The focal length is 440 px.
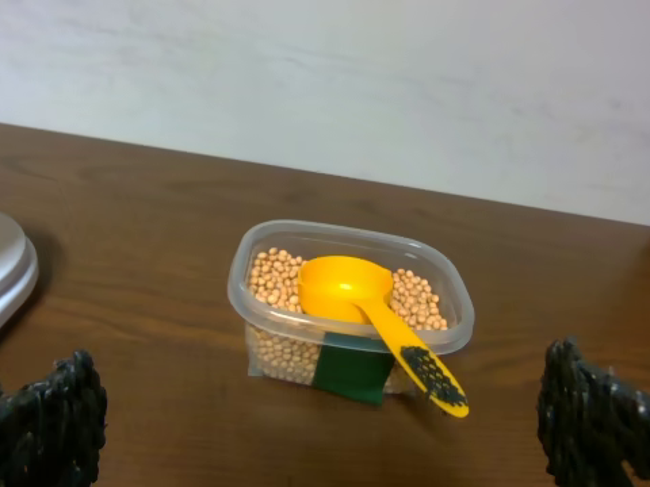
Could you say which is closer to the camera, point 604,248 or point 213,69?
point 213,69

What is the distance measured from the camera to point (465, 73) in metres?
0.565

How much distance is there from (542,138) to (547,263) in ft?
0.643

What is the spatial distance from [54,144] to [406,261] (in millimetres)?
498

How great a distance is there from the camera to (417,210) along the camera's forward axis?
0.581 m

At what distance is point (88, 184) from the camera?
0.493 meters

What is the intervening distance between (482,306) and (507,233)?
18.4 centimetres

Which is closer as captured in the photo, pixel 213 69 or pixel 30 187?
pixel 30 187

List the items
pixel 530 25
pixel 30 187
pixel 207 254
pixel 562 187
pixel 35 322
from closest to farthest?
pixel 35 322 < pixel 207 254 < pixel 30 187 < pixel 530 25 < pixel 562 187

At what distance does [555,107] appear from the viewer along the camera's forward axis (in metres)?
0.595

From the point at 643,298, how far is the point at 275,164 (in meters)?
0.479

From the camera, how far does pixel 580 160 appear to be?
0.637 metres

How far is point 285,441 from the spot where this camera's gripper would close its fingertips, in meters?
0.196

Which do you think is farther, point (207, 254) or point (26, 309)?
point (207, 254)

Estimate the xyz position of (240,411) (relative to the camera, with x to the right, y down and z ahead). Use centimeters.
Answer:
(-5.4, 10.8, 28.1)

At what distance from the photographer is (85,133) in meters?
0.584

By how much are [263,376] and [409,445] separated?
0.107 meters

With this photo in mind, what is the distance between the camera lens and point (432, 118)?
1.948 ft

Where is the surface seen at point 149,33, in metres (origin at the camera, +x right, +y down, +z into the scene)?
(-0.212, -0.255, 0.521)

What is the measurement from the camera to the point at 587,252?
574mm

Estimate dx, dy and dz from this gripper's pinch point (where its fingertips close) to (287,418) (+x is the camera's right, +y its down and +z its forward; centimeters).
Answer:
(-2.1, 7.9, 18.8)

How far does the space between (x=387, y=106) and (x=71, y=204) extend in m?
0.400

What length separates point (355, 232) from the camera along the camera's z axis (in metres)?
0.347

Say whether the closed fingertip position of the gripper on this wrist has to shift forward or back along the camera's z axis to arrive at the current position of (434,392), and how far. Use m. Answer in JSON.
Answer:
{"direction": "forward", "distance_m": 0.115}

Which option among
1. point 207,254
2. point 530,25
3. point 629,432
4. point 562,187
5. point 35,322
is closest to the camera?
point 629,432

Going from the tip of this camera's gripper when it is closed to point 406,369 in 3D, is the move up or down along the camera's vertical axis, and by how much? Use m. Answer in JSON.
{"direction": "down", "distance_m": 0.029}

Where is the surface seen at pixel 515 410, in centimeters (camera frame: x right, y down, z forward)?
(13.9, 12.2, 32.4)
